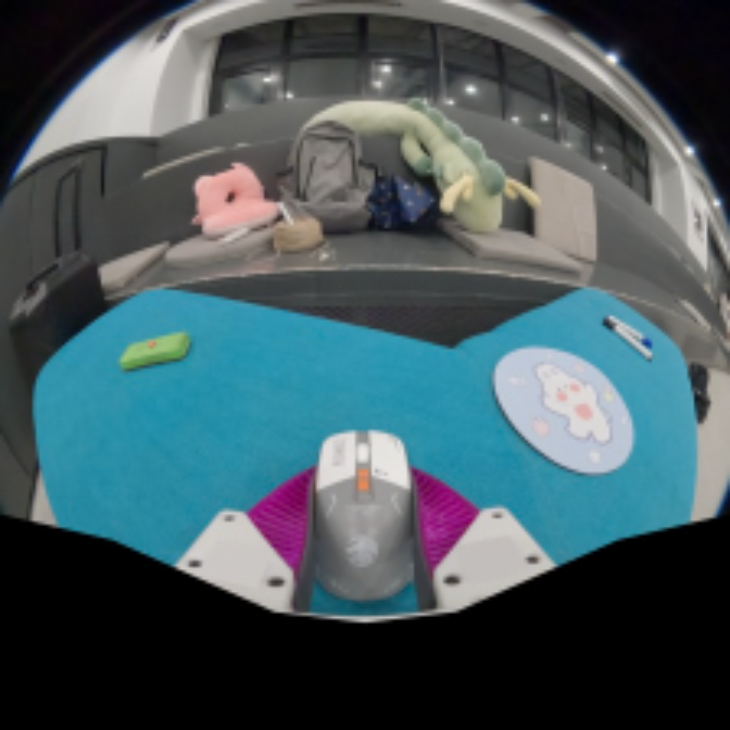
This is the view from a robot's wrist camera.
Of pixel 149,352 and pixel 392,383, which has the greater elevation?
pixel 149,352
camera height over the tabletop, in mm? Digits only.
185
